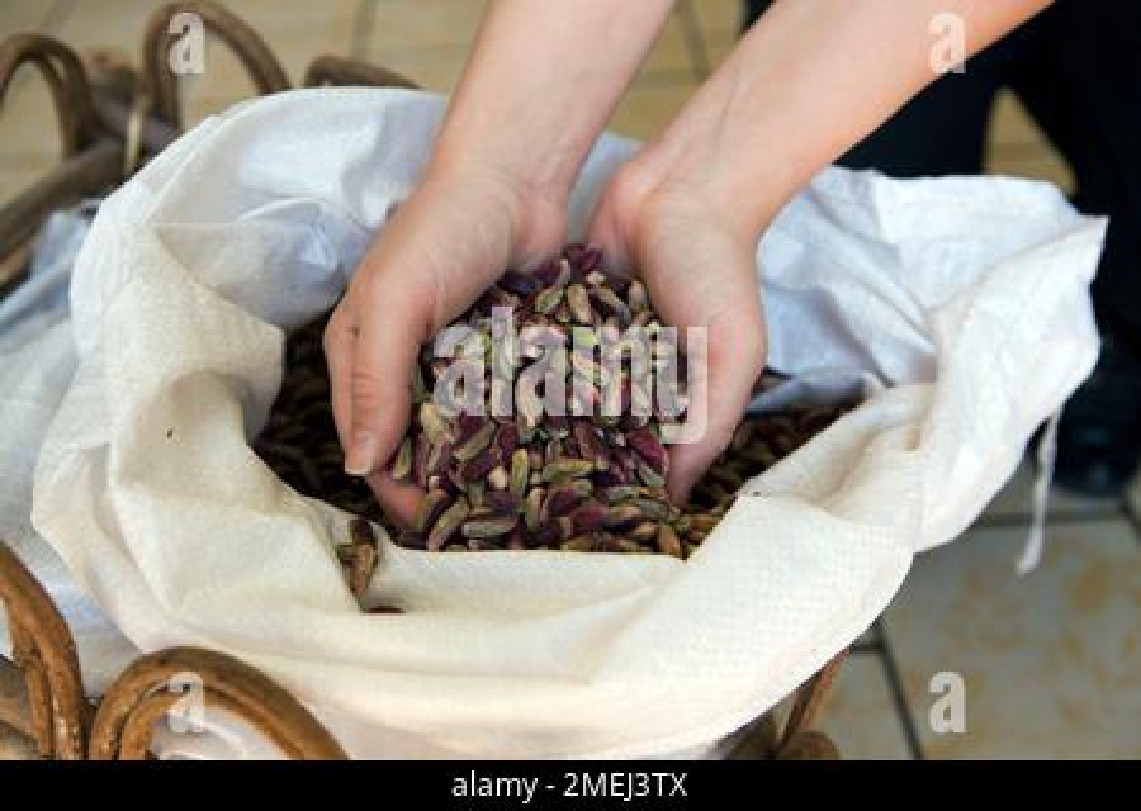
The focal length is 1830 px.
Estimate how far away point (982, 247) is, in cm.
116.7
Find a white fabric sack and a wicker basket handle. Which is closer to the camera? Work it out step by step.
White fabric sack: at (536, 614), depth: about 91.8 cm
Wicker basket handle: at (216, 693), depth: about 83.2 cm
Compare the depths: 83.2 < 91.8
Closer: wicker basket handle
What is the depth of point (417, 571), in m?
0.965
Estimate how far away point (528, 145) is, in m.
1.161
